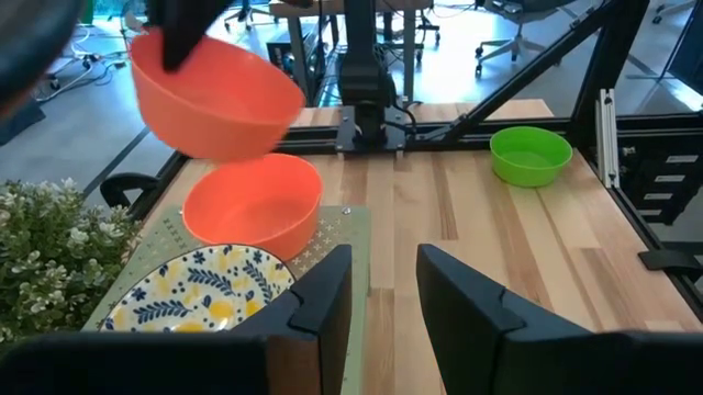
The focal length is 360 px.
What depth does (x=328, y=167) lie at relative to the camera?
2.107ft

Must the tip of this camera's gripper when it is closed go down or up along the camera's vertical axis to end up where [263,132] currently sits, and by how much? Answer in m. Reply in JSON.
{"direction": "up", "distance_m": 0.063}

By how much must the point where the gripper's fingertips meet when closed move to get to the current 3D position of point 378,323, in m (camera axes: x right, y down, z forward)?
(0.018, 0.119, 0.293)

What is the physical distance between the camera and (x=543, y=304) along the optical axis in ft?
1.314

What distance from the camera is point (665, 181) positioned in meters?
0.633

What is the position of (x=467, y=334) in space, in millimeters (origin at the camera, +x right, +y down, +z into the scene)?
(23, 27, 71)

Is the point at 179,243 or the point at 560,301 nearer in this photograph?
the point at 179,243

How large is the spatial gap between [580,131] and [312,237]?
20.68 inches

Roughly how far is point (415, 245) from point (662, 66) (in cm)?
325.0

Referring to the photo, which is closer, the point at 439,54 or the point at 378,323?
the point at 378,323

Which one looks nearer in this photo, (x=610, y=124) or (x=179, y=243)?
(x=179, y=243)

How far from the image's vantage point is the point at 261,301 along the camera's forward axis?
0.830ft

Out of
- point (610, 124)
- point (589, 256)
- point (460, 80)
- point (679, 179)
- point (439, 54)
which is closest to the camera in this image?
point (589, 256)

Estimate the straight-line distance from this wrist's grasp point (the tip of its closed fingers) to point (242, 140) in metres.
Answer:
0.150

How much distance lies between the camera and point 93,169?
227.2 cm

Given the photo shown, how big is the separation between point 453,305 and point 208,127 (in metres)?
0.183

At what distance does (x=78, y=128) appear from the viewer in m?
2.752

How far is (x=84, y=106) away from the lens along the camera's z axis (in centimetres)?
305.9

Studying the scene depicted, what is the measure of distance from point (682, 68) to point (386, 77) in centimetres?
291.8

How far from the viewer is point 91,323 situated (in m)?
0.273

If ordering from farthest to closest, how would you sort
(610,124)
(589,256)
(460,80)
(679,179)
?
(460,80), (679,179), (610,124), (589,256)

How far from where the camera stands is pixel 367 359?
37.2cm

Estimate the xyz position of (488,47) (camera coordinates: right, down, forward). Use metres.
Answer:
(1.217, -1.391, 3.206)

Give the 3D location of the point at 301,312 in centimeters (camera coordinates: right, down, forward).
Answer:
(-1.0, 2.0, 6.5)

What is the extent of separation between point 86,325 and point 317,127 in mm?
535

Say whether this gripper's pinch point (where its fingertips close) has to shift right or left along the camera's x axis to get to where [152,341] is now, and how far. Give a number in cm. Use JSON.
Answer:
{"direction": "left", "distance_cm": 3.0}
